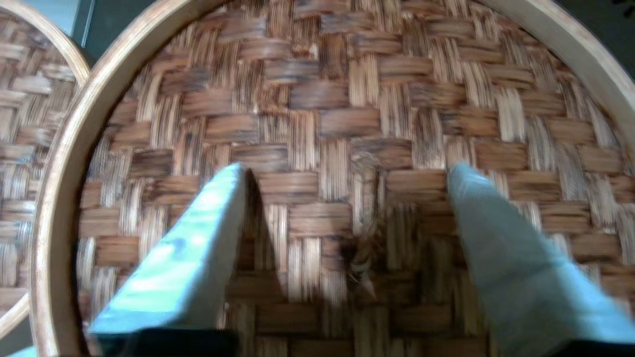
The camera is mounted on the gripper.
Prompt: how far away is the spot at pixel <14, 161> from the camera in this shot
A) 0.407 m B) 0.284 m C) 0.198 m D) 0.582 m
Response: C)

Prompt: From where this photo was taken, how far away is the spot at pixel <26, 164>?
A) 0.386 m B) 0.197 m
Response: B)

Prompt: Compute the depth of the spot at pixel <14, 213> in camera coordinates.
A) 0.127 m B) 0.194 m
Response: B)

